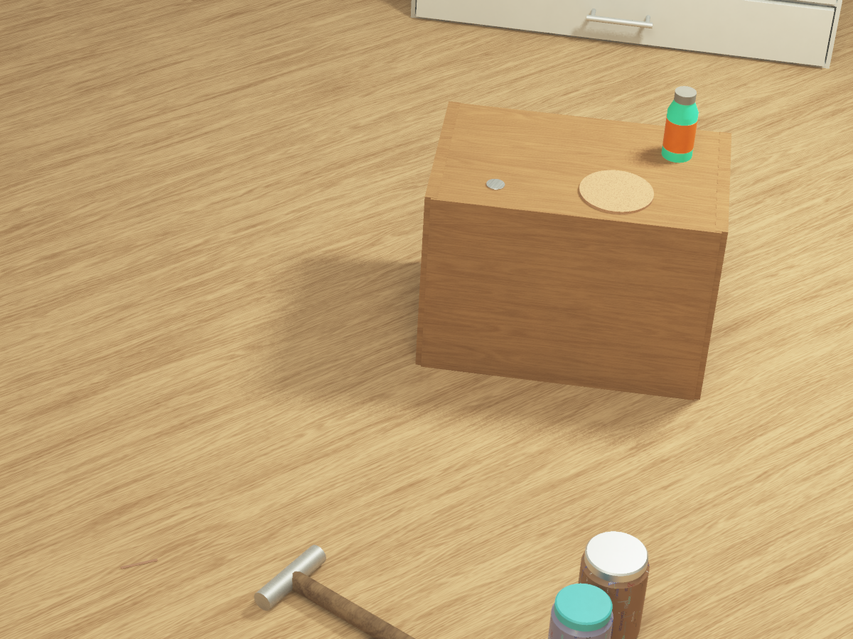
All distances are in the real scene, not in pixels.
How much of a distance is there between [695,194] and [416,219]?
0.58m

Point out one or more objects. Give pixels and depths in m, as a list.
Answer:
- bottle [680, 126]: 2.792 m

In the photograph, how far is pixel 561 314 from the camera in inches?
110.76

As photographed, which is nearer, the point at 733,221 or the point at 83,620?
the point at 83,620

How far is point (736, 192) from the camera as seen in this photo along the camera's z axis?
3.31 metres

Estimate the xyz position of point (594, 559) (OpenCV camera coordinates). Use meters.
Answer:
(0.202, 0.288, 2.420)

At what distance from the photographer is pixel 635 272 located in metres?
2.75

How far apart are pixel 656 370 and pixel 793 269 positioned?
0.41 metres

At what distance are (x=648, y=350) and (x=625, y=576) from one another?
50.6 cm

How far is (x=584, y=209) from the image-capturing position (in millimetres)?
2724

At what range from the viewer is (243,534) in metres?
2.61

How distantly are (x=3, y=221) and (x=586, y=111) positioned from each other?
1.02m

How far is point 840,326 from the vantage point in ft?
9.93

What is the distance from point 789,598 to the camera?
2566 millimetres

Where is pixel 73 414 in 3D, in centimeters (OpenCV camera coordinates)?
(-48.8, 13.1, 278.5)

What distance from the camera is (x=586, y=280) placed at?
277.2 centimetres

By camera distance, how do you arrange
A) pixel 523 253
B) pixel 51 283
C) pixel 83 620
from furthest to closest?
pixel 51 283 → pixel 523 253 → pixel 83 620

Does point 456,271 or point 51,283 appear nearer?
point 456,271
